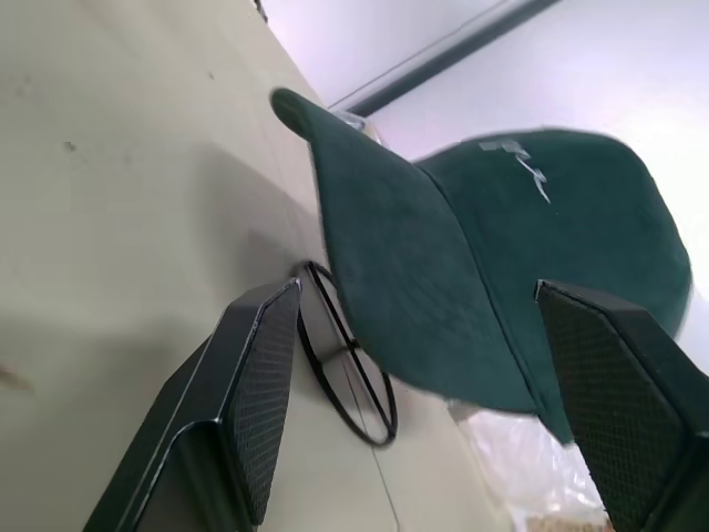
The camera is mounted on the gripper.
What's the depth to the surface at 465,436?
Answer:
53.7 centimeters
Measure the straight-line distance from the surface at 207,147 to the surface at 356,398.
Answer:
17.3 centimeters
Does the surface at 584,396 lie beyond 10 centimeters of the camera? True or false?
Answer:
false
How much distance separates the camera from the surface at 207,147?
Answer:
24.8 centimeters
